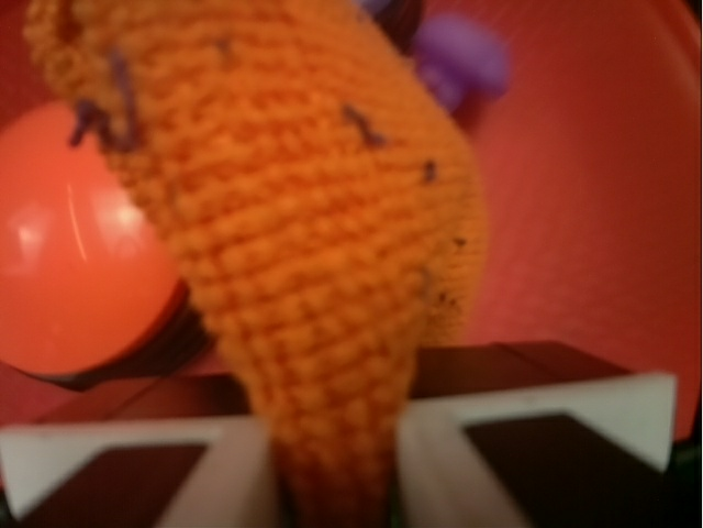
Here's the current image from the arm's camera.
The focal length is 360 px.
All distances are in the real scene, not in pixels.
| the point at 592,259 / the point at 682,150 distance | 82 mm |
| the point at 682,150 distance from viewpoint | 153 mm |
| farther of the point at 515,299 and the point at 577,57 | The point at 577,57 |
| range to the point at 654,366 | 132 mm |
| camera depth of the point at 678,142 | 154 mm |
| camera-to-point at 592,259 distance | 140 mm |
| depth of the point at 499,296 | 136 mm |
